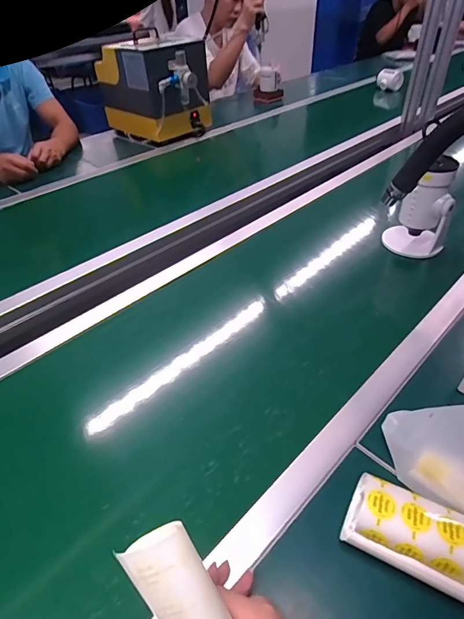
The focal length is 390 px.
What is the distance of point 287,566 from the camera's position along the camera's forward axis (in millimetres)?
403

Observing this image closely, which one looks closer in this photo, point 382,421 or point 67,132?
point 382,421

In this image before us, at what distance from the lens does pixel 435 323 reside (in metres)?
0.663

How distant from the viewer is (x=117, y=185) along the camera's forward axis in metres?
1.533

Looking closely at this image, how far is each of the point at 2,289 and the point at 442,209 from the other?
1545 mm

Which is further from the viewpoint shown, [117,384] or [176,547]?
[117,384]

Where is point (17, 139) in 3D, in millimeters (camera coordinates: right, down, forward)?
(-813, -642, 1492)

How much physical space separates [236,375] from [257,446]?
11.0cm

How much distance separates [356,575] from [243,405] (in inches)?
9.05

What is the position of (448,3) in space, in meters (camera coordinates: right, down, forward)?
(0.673, -0.949, 1.225)

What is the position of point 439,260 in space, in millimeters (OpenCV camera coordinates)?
(440, -105, 835)

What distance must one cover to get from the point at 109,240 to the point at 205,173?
1.580 ft

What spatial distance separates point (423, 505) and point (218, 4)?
1989 millimetres

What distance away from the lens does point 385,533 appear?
14.89 inches

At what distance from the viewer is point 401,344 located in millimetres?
635

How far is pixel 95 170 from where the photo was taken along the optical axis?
4.635ft

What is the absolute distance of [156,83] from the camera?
1235mm

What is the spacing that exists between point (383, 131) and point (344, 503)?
4.809ft

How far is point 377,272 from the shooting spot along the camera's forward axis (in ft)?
2.725

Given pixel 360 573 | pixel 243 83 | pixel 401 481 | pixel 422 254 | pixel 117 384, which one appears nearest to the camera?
pixel 360 573

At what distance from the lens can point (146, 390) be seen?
129.3 centimetres

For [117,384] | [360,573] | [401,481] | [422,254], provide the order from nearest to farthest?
[360,573] < [401,481] < [422,254] < [117,384]

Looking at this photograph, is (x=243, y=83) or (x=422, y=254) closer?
(x=422, y=254)
